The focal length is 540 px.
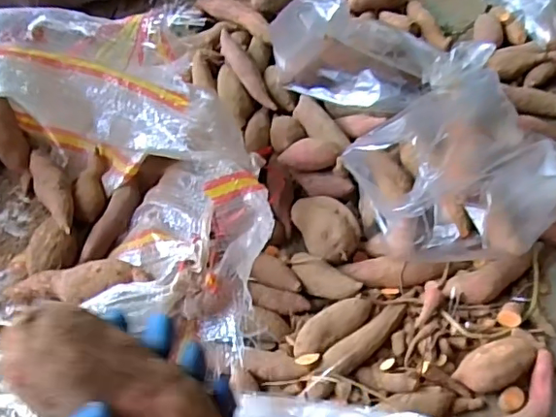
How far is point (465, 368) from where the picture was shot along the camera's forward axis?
50.4 centimetres

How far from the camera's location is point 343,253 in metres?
0.56

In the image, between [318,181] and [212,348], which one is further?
[318,181]

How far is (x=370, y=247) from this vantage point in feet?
1.91

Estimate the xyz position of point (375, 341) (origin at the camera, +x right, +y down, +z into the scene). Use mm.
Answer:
(92, 127, 517)

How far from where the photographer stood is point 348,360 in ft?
1.63

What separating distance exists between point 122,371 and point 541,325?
1.402 feet

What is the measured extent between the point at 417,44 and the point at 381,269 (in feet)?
1.03

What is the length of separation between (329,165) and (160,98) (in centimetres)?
19.2

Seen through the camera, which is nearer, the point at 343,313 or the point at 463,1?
the point at 343,313

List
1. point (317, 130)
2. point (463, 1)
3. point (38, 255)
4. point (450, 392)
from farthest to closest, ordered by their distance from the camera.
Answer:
point (463, 1), point (317, 130), point (38, 255), point (450, 392)

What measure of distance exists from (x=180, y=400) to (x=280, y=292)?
0.902 feet

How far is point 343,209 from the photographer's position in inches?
23.29

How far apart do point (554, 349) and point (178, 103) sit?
44.2 cm

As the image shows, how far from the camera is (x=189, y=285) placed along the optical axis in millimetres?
515

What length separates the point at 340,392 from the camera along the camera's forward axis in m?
0.49

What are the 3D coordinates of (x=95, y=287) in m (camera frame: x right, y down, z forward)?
(-0.178, 0.077, 0.530)

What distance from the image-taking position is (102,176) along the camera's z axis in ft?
2.12

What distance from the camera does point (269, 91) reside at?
71.0 cm

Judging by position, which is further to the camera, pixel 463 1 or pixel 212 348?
pixel 463 1

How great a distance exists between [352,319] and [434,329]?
7.9 cm

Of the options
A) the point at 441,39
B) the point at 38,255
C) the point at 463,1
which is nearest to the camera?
the point at 38,255

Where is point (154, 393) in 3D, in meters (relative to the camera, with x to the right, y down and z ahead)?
(-0.063, 0.094, 0.277)
